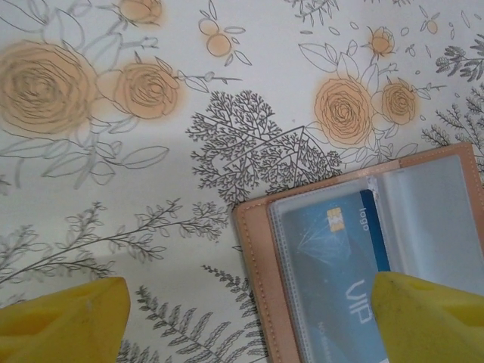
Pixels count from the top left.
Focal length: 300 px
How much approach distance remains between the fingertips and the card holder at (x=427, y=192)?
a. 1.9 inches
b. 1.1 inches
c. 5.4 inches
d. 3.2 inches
d
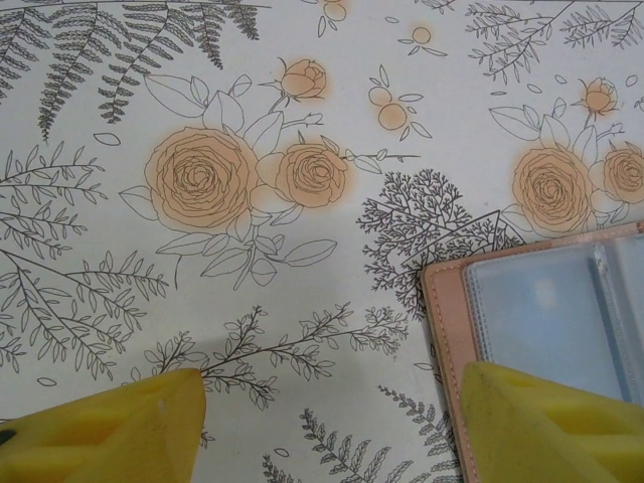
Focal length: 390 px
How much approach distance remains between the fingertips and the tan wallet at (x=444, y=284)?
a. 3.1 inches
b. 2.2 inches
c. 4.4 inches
b
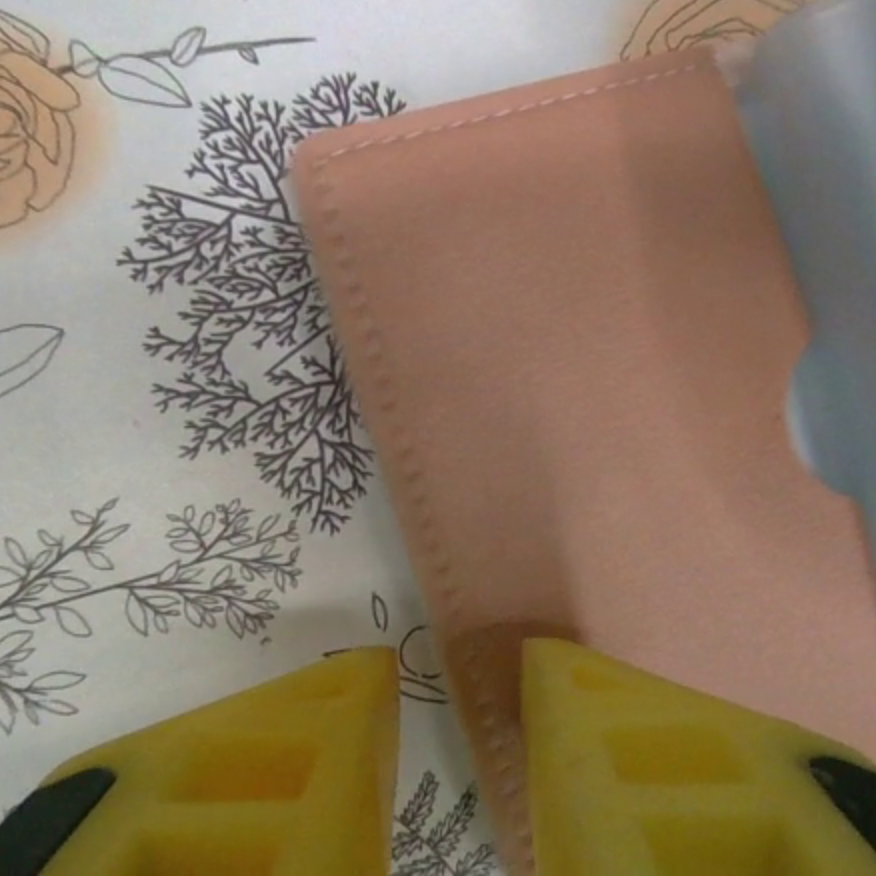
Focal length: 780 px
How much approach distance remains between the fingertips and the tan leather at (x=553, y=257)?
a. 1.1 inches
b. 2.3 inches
a
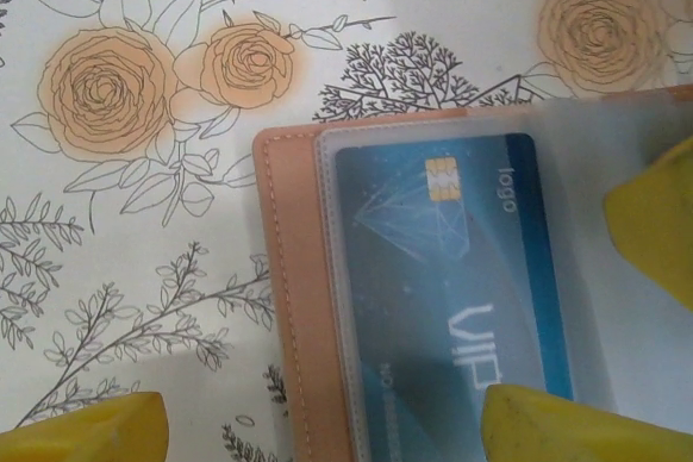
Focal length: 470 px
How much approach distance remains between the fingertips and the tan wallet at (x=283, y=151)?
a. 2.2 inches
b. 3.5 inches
a
